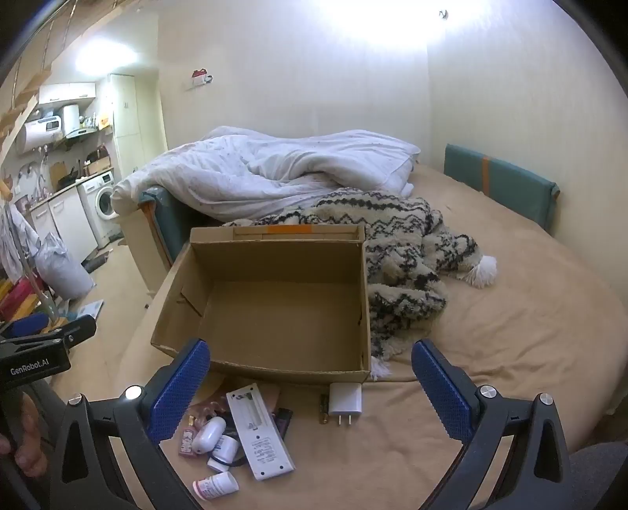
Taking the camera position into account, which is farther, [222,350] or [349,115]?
[349,115]

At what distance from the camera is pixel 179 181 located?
574mm

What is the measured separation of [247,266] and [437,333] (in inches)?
13.51

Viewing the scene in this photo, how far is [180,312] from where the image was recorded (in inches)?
13.20

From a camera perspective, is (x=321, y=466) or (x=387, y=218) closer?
(x=321, y=466)

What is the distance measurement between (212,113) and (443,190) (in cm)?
164.8

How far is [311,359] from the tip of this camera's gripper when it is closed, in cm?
22.7

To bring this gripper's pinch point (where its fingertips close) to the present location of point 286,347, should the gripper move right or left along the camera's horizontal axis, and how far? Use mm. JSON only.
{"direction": "left", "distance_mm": 41}

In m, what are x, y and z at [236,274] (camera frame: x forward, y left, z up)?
(0.423, 0.138, -0.005)

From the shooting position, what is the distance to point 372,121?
1.52 m

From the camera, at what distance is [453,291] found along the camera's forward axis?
43.2cm

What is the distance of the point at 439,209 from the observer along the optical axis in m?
0.84

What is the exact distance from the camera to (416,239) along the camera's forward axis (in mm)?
464

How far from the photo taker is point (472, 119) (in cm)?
104.4

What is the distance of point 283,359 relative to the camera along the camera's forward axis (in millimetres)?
342

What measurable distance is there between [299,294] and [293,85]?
1.67 m

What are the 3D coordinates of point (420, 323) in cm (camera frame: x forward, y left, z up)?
(34.8, -16.9, -8.1)

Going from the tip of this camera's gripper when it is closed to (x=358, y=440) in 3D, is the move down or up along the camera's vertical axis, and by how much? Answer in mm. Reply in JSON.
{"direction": "down", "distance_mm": 167}

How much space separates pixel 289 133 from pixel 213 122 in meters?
0.59

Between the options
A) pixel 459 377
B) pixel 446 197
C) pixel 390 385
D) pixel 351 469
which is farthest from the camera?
pixel 446 197

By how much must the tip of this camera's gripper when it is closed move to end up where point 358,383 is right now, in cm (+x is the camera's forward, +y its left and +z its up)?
(15.9, -5.9, -10.8)

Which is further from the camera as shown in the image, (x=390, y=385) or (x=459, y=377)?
(x=390, y=385)

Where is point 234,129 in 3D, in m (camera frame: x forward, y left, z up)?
(1.370, 0.530, 0.971)

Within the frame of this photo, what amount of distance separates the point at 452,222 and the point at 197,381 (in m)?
0.86

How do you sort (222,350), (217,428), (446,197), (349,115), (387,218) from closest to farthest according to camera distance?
1. (217,428)
2. (222,350)
3. (387,218)
4. (446,197)
5. (349,115)

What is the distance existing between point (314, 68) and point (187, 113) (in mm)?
1014

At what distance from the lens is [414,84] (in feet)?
4.38
